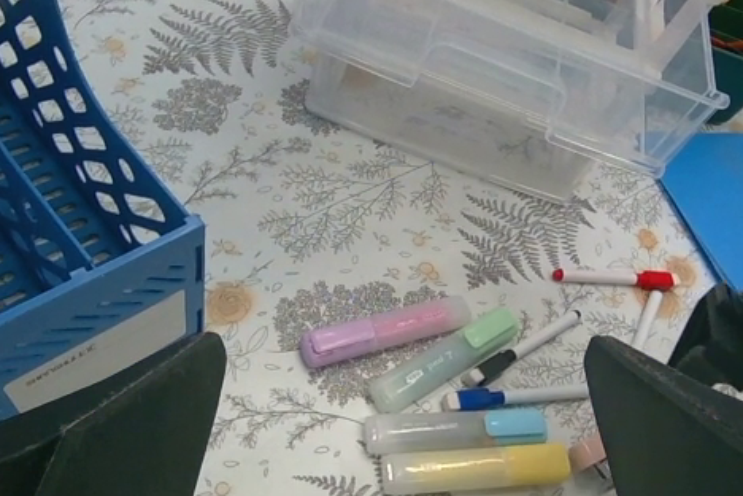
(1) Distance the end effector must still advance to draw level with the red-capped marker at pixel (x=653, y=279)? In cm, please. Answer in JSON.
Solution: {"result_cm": 23.4}
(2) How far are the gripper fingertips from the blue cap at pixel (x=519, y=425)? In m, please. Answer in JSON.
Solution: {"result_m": 0.262}
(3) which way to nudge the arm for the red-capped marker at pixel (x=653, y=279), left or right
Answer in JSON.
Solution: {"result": "right"}
